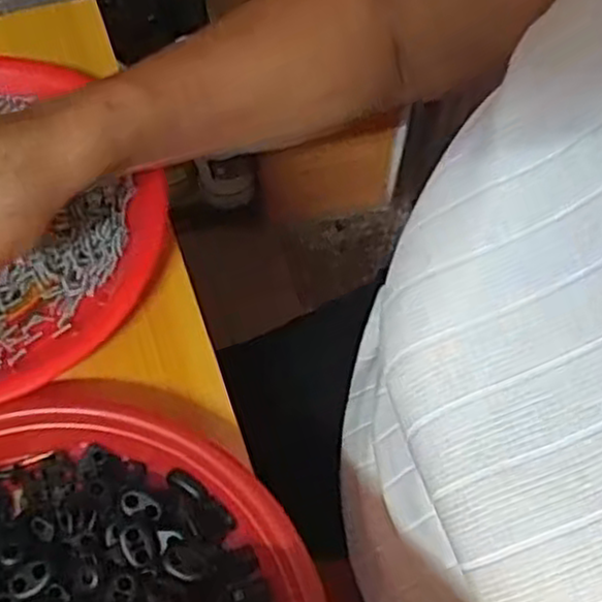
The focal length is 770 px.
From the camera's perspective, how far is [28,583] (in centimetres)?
31.1

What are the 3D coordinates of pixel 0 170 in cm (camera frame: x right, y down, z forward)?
(-12.1, -5.1, 30.5)

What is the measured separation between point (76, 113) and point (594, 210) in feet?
0.686

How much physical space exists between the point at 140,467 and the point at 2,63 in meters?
0.269

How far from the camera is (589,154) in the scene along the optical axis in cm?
22.8

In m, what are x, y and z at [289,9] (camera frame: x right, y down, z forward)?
(-0.007, -0.139, 0.384)

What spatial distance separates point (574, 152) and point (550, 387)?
6.9 centimetres

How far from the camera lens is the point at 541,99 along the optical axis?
0.249 metres

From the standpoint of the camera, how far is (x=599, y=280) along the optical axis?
0.224m

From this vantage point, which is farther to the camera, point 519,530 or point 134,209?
point 134,209

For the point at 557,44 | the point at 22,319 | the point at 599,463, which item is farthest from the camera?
the point at 22,319

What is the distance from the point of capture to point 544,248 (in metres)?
0.238

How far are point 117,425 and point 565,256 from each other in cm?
21.4

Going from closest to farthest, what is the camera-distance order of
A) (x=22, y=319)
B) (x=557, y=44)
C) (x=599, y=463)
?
(x=599, y=463)
(x=557, y=44)
(x=22, y=319)

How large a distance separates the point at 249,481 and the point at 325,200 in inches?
30.96

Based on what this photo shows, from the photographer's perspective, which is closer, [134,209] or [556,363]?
[556,363]

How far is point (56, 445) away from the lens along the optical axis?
0.361 m

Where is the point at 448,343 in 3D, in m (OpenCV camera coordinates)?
(0.047, 0.015, 0.256)

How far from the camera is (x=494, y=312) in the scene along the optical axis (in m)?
0.247

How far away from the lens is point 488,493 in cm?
24.1

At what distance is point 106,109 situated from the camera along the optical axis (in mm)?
325

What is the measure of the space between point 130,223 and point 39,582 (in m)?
0.196
